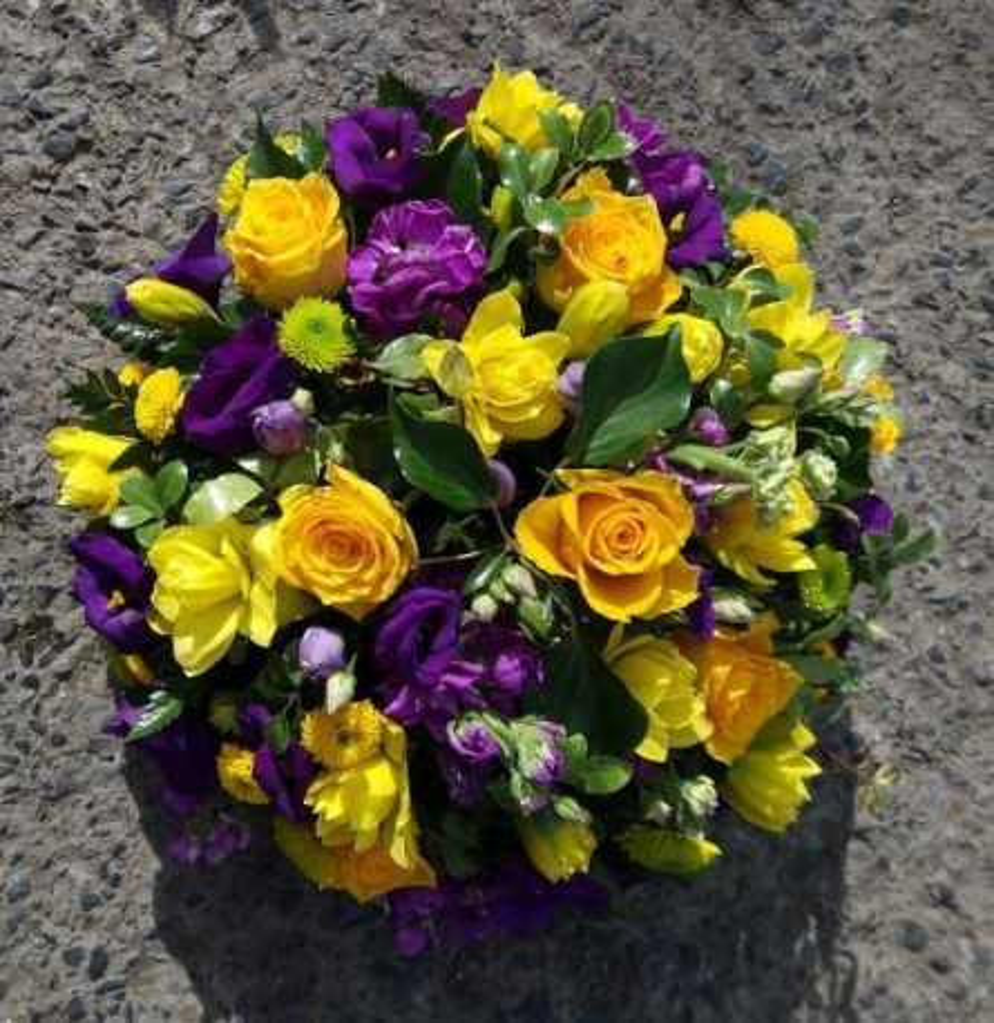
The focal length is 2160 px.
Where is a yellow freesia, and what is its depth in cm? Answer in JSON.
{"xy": [503, 374], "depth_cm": 84.1}
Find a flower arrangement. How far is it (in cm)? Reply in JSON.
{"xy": [483, 508], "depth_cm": 85.6}
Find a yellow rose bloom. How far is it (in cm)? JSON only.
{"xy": [615, 541], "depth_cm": 82.2}
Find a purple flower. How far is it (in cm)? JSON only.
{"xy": [416, 271], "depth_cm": 86.2}
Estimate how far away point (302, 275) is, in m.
0.862
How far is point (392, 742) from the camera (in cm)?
86.4
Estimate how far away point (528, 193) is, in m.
0.893
